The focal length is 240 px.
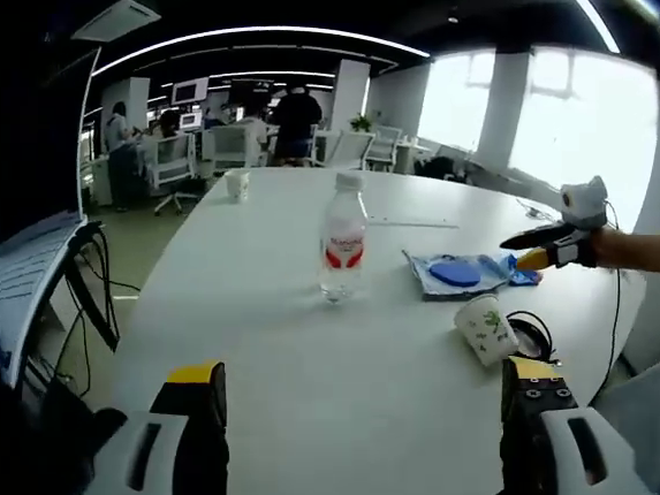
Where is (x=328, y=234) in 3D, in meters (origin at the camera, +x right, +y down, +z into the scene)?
(-0.001, -0.015, 0.283)

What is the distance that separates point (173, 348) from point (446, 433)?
1.054 feet

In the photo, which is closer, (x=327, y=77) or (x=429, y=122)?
(x=429, y=122)

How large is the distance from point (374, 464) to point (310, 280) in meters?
0.276

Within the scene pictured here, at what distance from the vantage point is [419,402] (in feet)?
0.672

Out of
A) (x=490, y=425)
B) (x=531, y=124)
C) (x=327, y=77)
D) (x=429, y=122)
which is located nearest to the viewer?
(x=490, y=425)

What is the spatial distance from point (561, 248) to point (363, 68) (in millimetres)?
6067

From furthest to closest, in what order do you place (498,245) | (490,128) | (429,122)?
(429,122) → (490,128) → (498,245)

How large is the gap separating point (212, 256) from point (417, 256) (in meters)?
0.393

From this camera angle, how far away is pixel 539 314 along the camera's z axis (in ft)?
1.051

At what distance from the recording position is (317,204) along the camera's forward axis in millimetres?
666

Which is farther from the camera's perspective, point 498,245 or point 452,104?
point 452,104

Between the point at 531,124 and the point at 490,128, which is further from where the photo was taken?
the point at 490,128

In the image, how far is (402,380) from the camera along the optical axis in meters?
0.230

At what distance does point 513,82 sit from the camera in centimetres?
188.0

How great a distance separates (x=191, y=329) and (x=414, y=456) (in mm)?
291

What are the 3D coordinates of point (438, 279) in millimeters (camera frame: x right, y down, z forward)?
(188, 54, 392)

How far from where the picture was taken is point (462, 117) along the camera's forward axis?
2985mm

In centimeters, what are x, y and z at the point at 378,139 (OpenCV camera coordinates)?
(64.3, -151.1, 312.3)

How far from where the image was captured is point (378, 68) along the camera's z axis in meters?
4.812

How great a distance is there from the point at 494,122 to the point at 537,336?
10.892 feet

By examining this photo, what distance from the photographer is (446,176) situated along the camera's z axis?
251.0 cm

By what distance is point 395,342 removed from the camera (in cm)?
28.0
